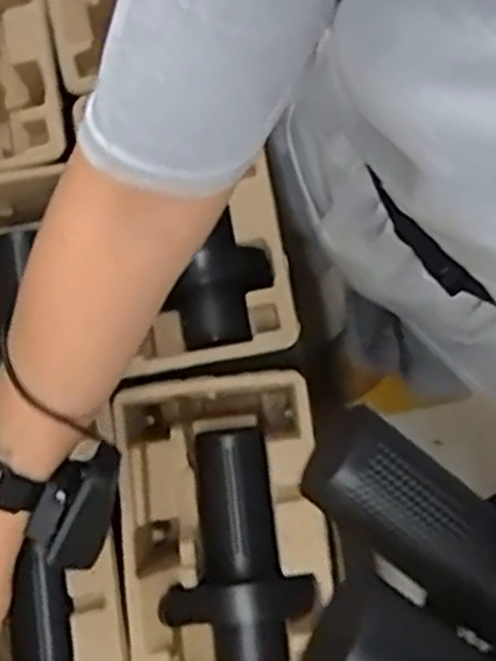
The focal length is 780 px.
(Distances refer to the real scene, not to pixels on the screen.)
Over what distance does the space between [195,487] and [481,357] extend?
0.767ft

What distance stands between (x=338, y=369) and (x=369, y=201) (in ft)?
3.069

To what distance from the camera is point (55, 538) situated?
0.449 m

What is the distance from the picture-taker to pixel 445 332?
0.561 m

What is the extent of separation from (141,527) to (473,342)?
277 mm

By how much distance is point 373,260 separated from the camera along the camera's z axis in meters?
0.530

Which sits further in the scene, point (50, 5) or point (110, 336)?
point (50, 5)

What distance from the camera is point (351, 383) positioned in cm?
142.4

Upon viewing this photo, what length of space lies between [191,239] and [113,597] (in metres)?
0.315

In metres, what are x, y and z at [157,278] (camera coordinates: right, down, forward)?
(-0.046, -0.027, 0.395)

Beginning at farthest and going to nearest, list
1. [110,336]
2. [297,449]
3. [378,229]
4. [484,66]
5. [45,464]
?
[297,449], [378,229], [45,464], [110,336], [484,66]

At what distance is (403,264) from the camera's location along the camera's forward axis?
505 mm

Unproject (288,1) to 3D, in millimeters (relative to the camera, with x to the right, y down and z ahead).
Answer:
(15, -121, 272)

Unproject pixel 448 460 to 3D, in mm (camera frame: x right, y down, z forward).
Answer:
(355, 225, 1398)

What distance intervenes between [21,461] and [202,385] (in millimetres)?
180

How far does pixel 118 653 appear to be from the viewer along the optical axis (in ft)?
1.909

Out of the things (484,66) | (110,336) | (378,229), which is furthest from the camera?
(378,229)

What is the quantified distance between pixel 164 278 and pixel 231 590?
28.4 centimetres

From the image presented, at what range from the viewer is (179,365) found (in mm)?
597

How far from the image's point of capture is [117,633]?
1.913 feet

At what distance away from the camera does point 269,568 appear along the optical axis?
606 mm

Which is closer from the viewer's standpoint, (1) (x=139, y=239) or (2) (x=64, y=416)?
(1) (x=139, y=239)

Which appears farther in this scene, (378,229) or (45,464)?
(378,229)
